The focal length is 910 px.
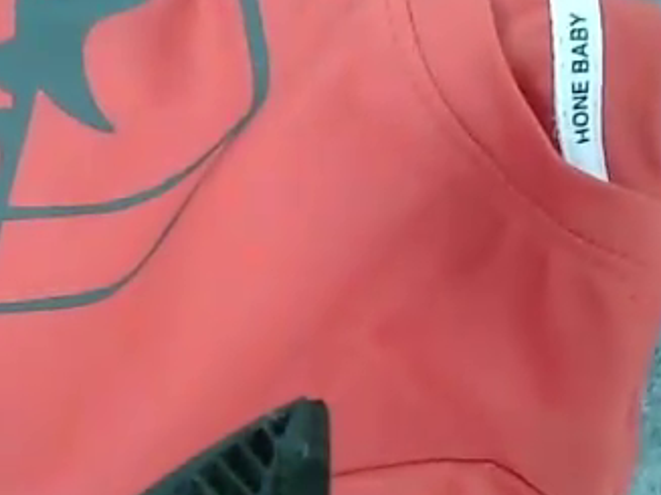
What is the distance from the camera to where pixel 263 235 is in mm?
194

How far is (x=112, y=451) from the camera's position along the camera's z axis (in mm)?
192

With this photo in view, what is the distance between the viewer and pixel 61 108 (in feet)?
0.66

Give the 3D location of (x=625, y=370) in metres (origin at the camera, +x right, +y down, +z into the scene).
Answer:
(0.066, 0.028, 0.199)

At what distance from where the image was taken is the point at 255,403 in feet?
0.65

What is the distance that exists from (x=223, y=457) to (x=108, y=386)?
9.0cm

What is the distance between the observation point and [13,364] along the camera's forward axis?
199mm

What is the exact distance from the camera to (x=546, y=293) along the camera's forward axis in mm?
197

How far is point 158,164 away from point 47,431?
61 millimetres

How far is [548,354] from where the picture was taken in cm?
20.0

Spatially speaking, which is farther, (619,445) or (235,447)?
(619,445)

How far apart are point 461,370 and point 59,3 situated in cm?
11.9

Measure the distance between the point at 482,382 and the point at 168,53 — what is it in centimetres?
10.0

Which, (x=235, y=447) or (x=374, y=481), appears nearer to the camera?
(x=235, y=447)

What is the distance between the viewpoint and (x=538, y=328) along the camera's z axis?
199 millimetres

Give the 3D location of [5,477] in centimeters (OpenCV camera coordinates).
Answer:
(-6.8, 4.8, 19.4)
